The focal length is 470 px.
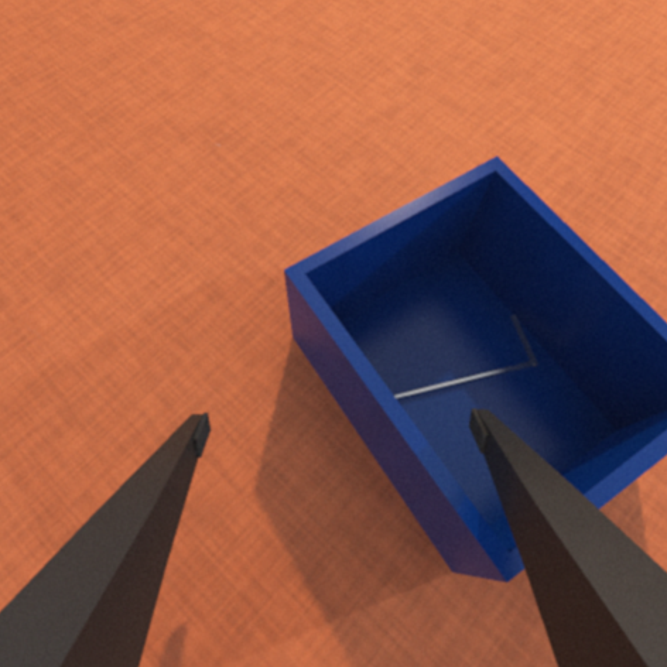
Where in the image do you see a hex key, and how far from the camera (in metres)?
[481, 375], 0.241 metres

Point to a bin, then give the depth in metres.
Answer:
[458,324], 0.256 metres

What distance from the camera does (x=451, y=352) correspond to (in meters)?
0.249

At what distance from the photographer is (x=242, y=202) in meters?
0.291

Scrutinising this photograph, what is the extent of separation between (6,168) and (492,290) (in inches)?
12.14

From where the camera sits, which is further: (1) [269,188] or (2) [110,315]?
(1) [269,188]

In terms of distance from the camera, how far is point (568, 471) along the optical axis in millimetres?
214

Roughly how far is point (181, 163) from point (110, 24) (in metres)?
0.150

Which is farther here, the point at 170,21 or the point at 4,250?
the point at 170,21

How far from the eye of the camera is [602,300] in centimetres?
20.2

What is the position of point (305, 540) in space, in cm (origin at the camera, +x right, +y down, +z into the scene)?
(-1.3, 9.5, 21.0)

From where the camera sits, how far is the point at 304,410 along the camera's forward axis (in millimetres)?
236

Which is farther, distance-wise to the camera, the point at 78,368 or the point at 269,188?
the point at 269,188

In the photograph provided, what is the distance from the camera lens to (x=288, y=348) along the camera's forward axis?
251mm

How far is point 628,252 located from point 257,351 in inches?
8.88

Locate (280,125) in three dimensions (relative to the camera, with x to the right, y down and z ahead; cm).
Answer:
(-3.6, -13.9, 31.9)

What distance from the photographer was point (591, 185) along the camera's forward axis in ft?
0.997

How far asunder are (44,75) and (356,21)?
0.229m

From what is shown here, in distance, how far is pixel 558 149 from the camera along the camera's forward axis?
317 millimetres
